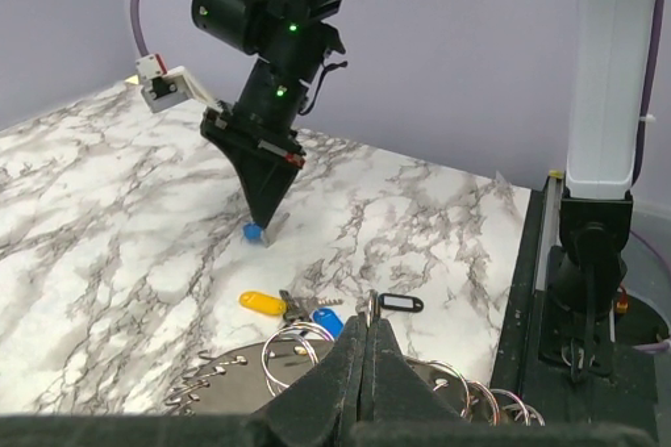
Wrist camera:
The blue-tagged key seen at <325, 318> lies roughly 0.356 m from the fingertips.
